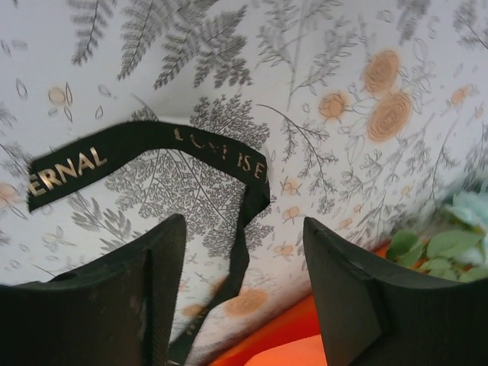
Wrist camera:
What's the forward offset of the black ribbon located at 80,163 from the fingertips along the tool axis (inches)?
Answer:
1.2
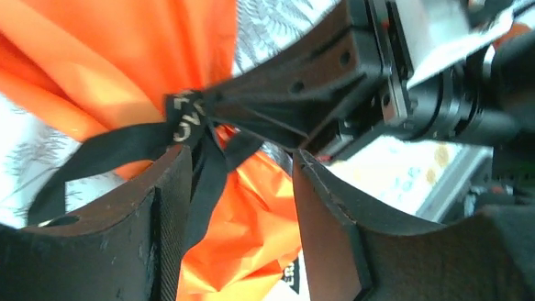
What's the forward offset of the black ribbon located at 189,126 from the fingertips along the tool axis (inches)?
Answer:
1.8
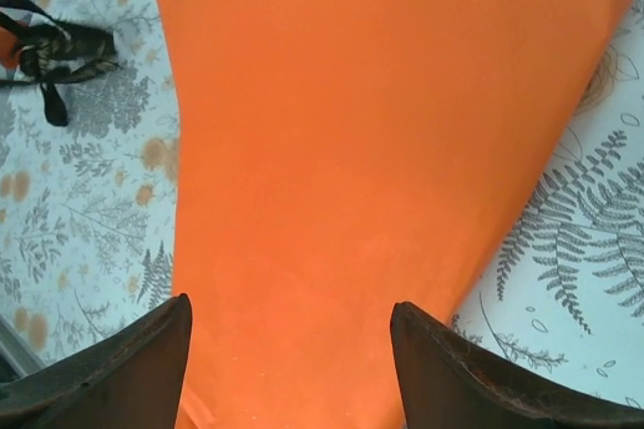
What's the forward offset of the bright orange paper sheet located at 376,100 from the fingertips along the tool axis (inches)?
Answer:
6.3
